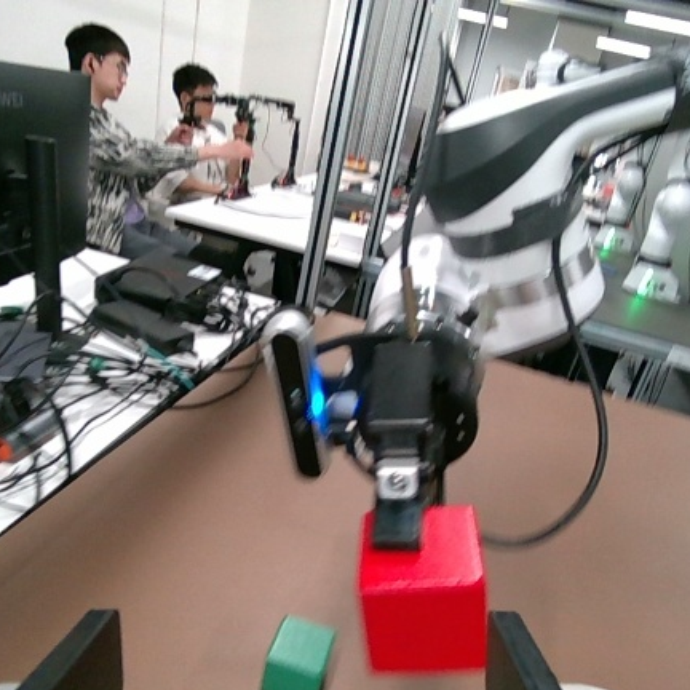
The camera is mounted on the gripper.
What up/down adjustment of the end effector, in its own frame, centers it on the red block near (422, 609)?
6.1 centimetres down.

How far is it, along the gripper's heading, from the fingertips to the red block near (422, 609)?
Approximately 14.2 centimetres.

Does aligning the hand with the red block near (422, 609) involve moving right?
yes

